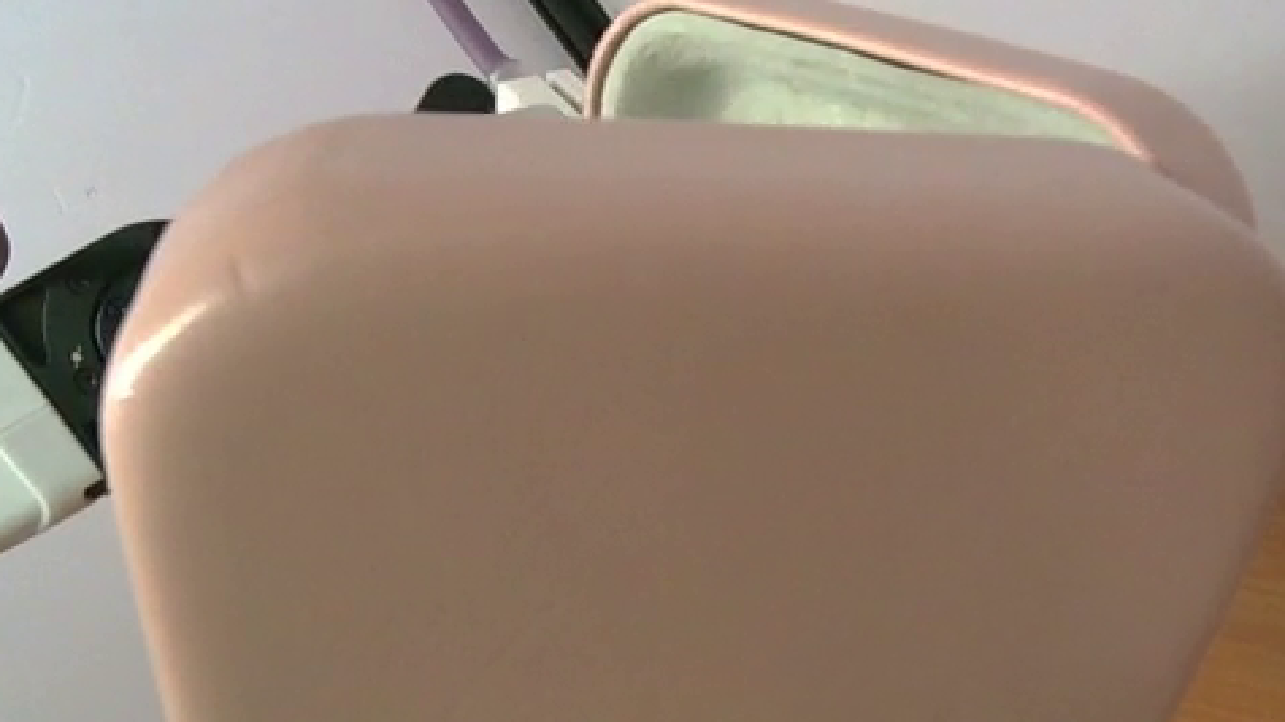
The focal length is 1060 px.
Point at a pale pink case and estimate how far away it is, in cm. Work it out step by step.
Position in the image: (691, 544)
Opposite edges: (128, 558), (1246, 553)
Size in the image = sqrt((1246 - 128)**2 + (558 - 553)**2) = 1118 px
Actual size ~ 7.0 cm
Depth = focal length * actual size / size in the image = 1060 * 7.0 / 1118 = 6.6 cm
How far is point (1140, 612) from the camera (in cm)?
7.2
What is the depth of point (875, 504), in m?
0.064
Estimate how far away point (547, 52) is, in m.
0.731
